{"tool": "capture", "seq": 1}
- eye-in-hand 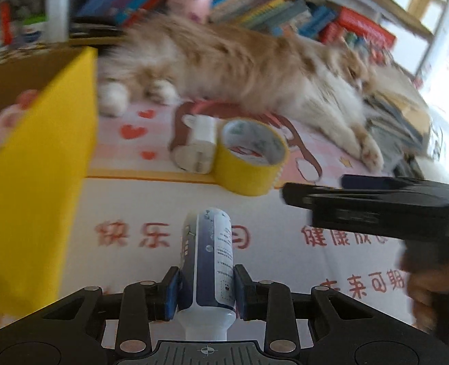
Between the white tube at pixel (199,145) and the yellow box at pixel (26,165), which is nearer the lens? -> the yellow box
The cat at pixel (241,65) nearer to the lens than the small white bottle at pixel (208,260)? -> no
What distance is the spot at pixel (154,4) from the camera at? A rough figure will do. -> approx. 46 centimetres
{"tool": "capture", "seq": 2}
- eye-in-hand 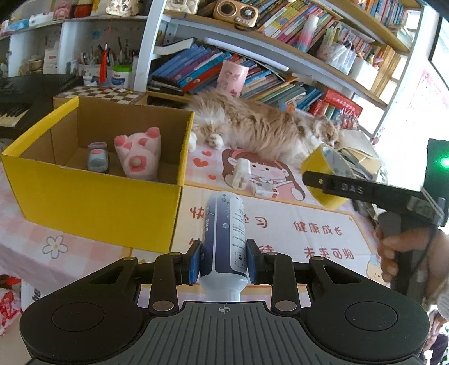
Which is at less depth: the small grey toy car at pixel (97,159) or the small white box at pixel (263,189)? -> the small grey toy car
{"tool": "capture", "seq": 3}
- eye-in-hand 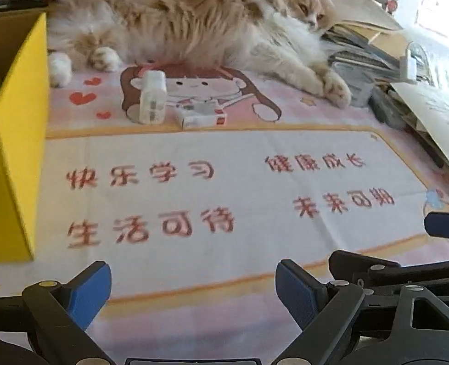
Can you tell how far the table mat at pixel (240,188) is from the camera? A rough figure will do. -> approx. 31 centimetres
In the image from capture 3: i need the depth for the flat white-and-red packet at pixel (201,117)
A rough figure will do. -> approx. 36 centimetres
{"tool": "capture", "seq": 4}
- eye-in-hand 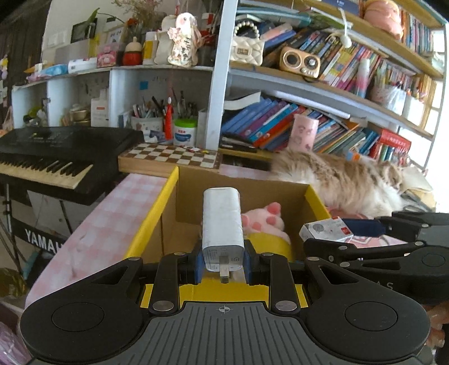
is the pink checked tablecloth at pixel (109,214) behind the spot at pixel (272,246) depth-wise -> yes
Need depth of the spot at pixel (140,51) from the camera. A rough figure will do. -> approx. 55 centimetres
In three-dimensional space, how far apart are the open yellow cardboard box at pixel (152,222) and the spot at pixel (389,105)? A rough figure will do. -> approx. 78 centimetres
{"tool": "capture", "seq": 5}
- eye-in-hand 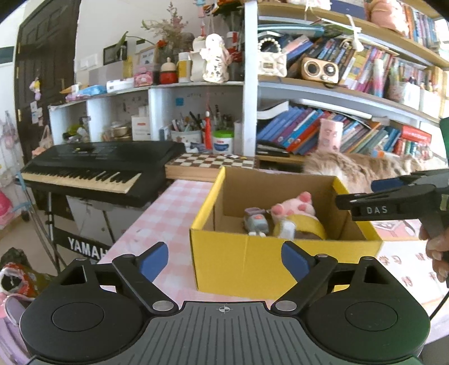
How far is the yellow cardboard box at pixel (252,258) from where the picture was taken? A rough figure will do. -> approx. 23 centimetres
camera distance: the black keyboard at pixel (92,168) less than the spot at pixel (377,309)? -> no
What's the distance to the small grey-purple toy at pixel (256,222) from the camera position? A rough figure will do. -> approx. 37 centimetres
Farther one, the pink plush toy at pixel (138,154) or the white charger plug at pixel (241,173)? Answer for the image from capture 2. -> the white charger plug
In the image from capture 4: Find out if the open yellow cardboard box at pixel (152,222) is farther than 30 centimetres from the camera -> no
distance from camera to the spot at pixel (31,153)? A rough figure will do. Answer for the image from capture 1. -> approx. 11 centimetres
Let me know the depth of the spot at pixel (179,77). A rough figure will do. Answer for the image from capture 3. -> approx. 46 centimetres
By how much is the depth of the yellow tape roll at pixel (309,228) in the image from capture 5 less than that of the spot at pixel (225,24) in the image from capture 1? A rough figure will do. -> 23 centimetres
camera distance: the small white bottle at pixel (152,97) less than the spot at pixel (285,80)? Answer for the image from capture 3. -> yes
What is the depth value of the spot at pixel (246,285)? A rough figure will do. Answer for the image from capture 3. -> approx. 23 centimetres
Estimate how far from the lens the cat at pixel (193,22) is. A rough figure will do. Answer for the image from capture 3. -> approx. 46 centimetres
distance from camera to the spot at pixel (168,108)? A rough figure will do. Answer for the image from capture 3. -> approx. 39 centimetres
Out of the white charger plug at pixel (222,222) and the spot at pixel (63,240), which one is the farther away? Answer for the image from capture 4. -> the spot at pixel (63,240)
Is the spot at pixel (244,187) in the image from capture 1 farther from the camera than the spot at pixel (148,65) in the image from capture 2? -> no
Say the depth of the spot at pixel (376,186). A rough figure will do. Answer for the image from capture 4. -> approx. 51 centimetres
